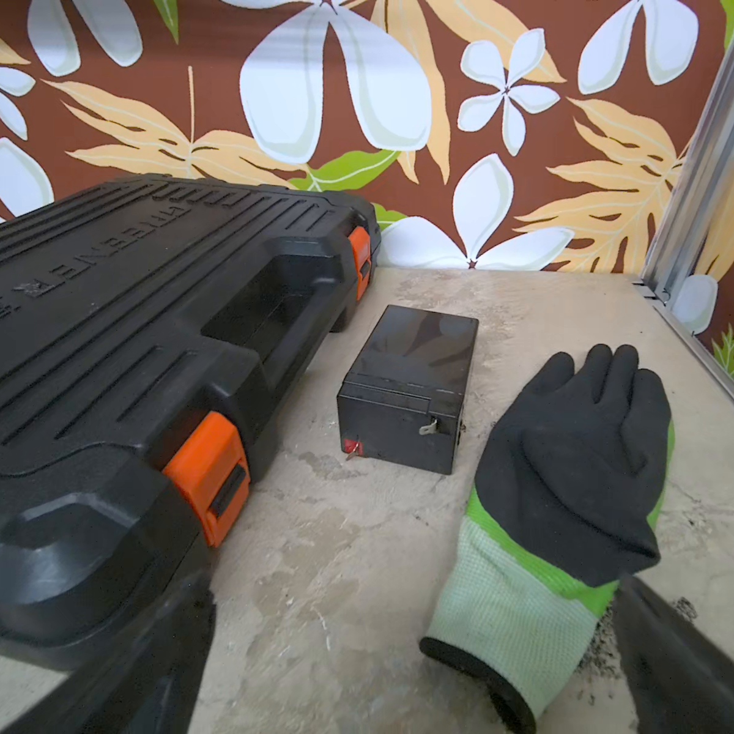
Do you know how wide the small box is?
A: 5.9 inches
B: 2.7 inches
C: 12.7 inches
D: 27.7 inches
B: 2.7 inches
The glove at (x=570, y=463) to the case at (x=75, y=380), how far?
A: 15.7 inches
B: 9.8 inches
B: 9.8 inches
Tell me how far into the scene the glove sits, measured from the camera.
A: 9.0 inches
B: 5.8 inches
A: 9.0 inches
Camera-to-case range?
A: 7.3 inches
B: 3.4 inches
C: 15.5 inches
A: 7.3 inches
